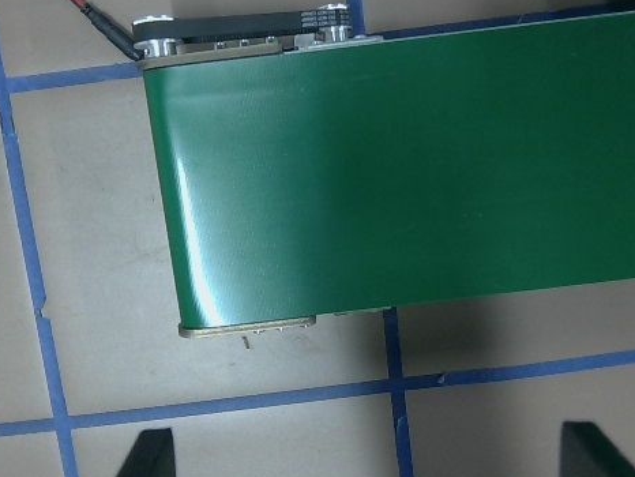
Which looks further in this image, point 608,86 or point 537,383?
point 537,383

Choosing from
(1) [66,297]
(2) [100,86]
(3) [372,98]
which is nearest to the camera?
(3) [372,98]

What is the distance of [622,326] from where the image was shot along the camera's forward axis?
1.469 feet

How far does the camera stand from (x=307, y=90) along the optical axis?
345 millimetres

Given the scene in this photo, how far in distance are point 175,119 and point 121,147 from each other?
0.09 meters

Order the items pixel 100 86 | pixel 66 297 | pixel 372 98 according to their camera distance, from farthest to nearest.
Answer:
pixel 66 297, pixel 100 86, pixel 372 98

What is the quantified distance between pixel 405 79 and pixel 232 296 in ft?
0.51

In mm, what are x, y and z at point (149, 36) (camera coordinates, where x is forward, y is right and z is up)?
(338, -91, 110)

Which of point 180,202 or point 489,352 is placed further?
point 489,352

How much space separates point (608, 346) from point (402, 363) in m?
0.14

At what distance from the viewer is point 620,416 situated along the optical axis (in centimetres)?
46.0

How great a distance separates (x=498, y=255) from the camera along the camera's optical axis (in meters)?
0.36

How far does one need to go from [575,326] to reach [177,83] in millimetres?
314

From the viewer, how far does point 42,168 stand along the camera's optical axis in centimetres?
42.2

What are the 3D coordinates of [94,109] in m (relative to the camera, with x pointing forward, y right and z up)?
(0.415, -0.148, 0.085)

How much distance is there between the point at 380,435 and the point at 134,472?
1.170 ft

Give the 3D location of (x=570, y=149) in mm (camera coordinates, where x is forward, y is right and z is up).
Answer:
(354, 142, 50)

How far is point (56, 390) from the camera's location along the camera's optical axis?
45.1 centimetres

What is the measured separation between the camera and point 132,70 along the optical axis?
41.0 cm

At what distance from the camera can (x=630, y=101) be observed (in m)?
0.35

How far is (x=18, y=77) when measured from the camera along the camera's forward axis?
410 mm

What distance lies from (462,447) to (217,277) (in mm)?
230
